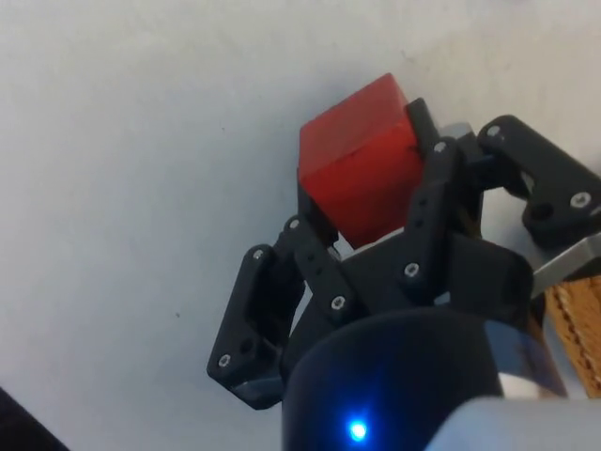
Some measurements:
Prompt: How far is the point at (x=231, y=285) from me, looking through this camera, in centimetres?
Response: 40.1

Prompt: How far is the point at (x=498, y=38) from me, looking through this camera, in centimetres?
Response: 29.8

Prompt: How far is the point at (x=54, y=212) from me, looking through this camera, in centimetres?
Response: 37.1

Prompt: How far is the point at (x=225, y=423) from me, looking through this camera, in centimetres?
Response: 48.9

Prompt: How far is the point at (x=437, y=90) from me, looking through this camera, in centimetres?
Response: 31.5

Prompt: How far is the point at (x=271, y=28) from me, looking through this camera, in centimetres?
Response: 29.9

